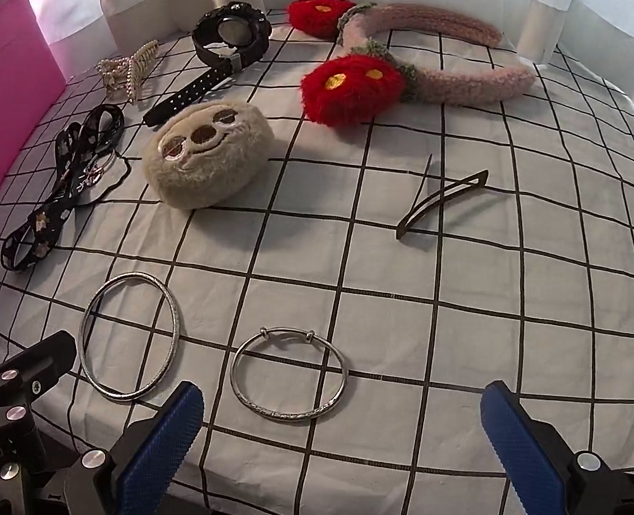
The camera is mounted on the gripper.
What's the depth to point (537, 41)? Answer in centimetres. A rough figure will do. Format: JSON
Answer:
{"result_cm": 22}
Of point (357, 267) and point (387, 379), which one is farther from the camera? Format: JSON
Answer:
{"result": "point (357, 267)"}
the camera and point (396, 449) more than 20 cm apart? Format: JSON
Answer:
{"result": false}
Point (485, 139) vs point (600, 491): is the first one nearer the camera? Format: JSON
Answer:
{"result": false}
How far is point (334, 162) away from point (485, 139)? Answer in centimetres. A rough figure will do. Format: JSON
Answer:
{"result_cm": 10}
Estimate the distance that separates point (600, 491) and point (357, 267). Answer in centimetres. A rough figure will do. Format: JSON
Answer:
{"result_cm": 14}
What distance is point (334, 162) from the camera at? Answer in centimetres. A rough figure will do. Format: JSON
Answer:
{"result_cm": 20}
How far apart are point (537, 41) and point (387, 379) in real space, point to point? Answer in centimetres. A rough figure will do. Format: JSON
Answer:
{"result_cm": 31}
